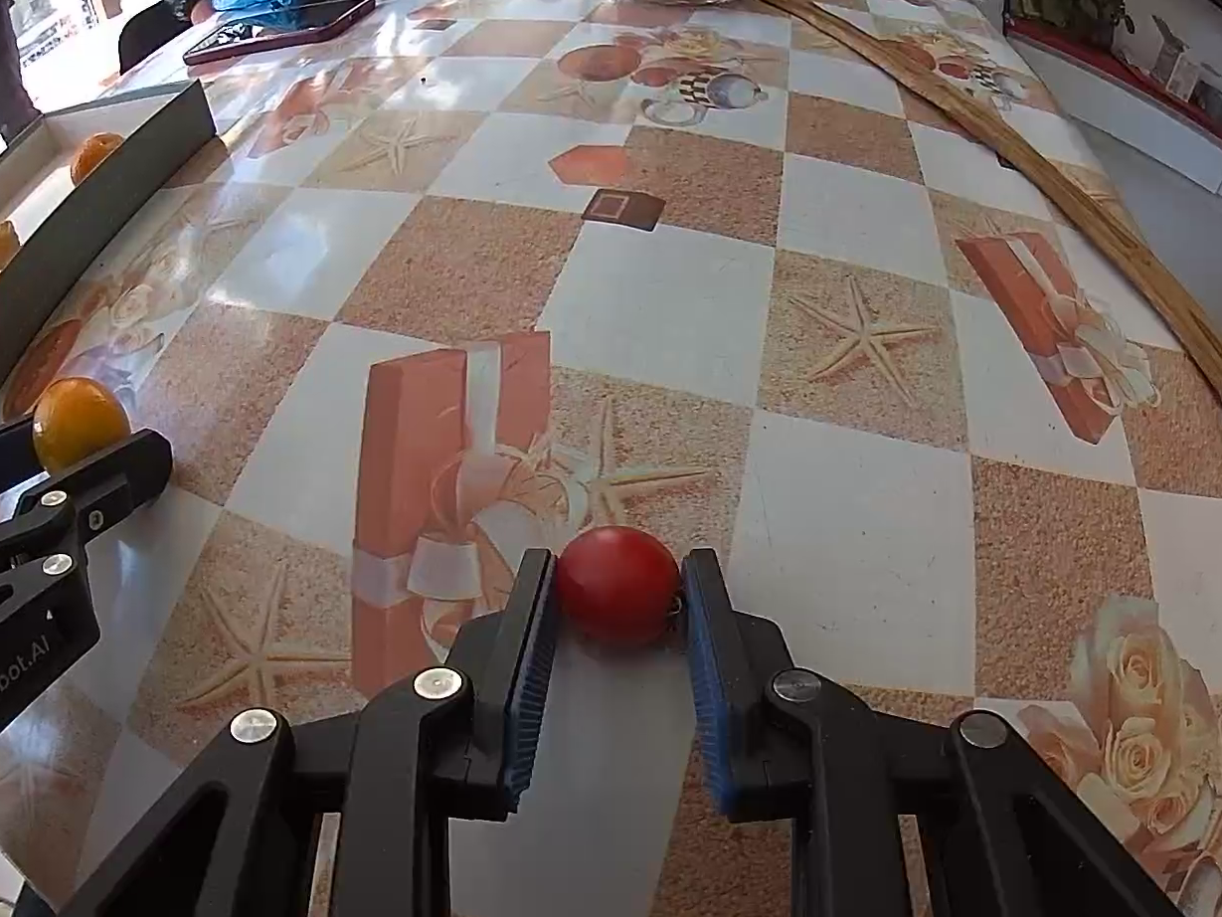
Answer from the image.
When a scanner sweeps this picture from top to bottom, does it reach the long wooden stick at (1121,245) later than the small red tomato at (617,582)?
No
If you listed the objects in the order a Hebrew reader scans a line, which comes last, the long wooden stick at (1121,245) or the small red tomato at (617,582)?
The small red tomato
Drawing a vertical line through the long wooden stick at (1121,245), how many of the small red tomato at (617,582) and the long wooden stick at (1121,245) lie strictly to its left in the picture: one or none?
One
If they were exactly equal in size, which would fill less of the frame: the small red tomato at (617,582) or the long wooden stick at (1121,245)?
The long wooden stick
